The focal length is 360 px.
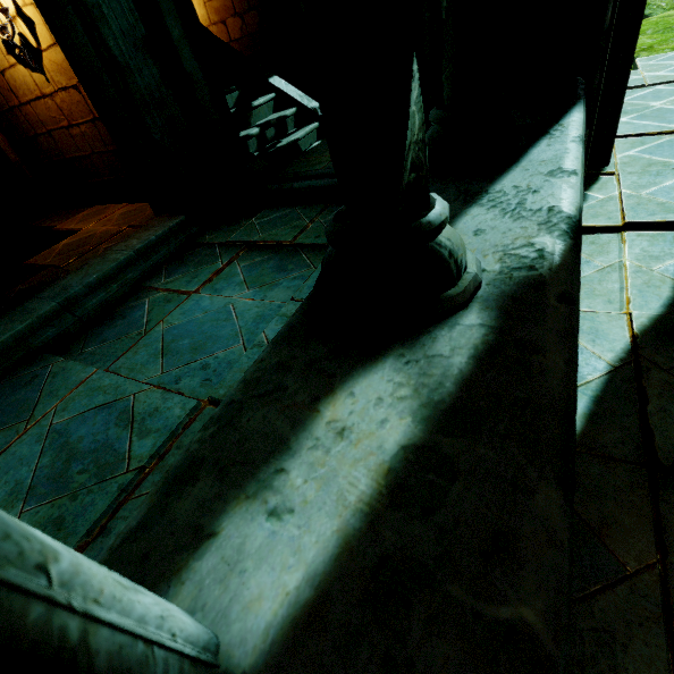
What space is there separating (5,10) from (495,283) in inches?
242

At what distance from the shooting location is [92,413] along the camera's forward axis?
207cm

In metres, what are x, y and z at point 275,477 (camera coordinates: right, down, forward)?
(-0.11, 0.25, 0.64)

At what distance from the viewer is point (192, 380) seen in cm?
214

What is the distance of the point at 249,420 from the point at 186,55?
3.99 m

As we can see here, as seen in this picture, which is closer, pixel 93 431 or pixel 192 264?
pixel 93 431

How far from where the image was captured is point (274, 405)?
30.3 inches

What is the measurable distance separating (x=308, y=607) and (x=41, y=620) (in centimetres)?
32

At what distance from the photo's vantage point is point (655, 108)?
11.4 feet

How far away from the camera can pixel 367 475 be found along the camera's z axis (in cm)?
61

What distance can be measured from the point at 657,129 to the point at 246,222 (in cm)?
380

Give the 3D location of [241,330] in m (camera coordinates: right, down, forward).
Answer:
(-0.65, -0.04, 2.42)

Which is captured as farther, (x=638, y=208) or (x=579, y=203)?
(x=638, y=208)

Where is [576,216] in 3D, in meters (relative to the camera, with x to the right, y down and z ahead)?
(0.70, -0.35, 1.07)

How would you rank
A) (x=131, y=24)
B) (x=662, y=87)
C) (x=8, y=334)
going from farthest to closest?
(x=662, y=87) > (x=131, y=24) > (x=8, y=334)

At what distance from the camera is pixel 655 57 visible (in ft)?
15.9

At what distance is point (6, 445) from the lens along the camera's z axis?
203 centimetres

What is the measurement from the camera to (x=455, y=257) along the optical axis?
84 centimetres

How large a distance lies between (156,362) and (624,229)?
305cm

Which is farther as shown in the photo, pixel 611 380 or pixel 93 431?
pixel 93 431

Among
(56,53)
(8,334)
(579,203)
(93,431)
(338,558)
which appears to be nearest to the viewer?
(338,558)

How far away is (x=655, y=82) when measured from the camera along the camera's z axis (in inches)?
158

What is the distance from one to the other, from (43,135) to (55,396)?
519 centimetres
